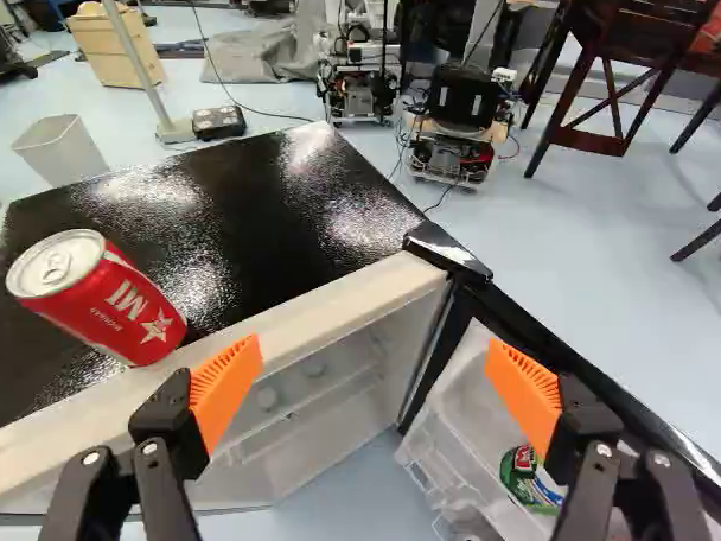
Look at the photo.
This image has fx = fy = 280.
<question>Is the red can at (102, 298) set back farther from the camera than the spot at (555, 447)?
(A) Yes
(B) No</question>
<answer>A</answer>
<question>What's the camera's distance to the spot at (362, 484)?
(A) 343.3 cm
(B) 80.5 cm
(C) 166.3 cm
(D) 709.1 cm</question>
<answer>B</answer>
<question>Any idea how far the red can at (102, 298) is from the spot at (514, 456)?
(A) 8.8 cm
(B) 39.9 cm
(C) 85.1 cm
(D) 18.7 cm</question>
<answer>B</answer>
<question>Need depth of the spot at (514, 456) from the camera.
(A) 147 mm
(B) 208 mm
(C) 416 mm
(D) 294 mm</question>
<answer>D</answer>
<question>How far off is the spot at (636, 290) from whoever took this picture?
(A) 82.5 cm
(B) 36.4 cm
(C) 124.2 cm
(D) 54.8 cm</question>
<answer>C</answer>
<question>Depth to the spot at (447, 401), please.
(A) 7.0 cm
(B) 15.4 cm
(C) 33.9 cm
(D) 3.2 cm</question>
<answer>C</answer>
